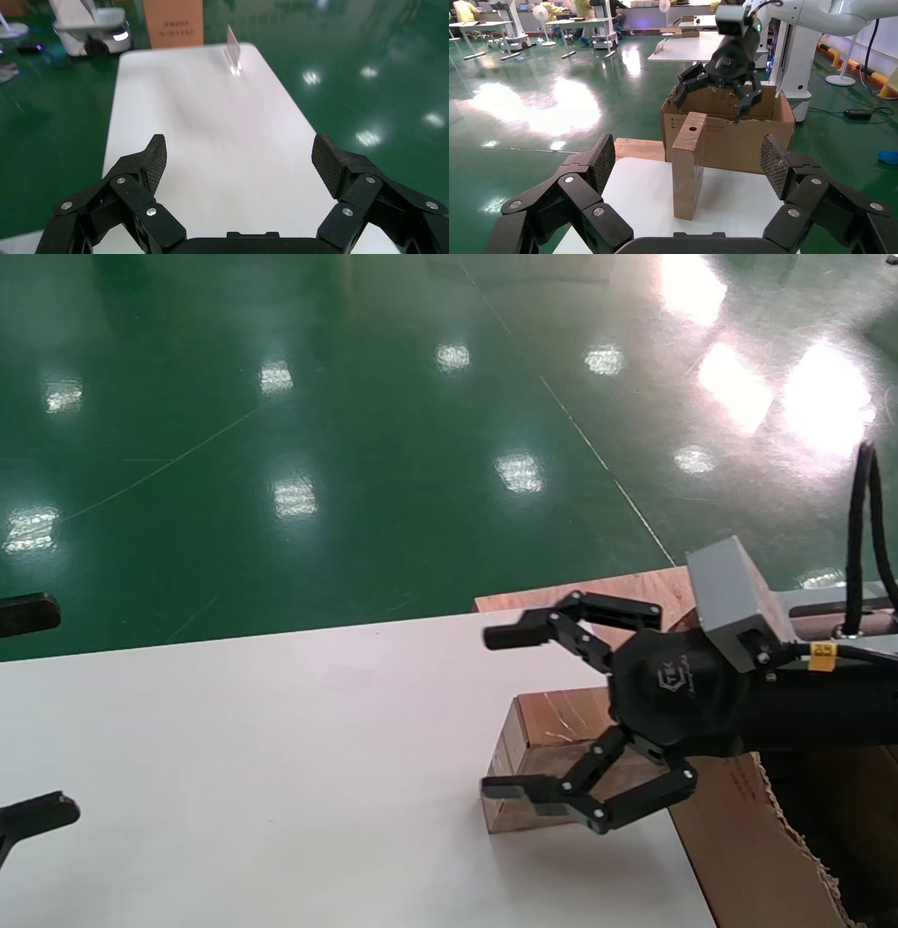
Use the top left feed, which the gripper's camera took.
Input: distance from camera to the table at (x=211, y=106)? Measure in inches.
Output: About 28.1 in.
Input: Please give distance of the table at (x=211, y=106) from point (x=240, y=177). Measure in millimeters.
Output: It's about 264 mm.
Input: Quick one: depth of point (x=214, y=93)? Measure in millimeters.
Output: About 754 mm.
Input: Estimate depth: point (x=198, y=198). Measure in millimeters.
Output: Around 516 mm.
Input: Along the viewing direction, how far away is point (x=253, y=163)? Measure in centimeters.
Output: 57.1 cm or so.
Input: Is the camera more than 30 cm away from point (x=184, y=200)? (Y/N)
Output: Y
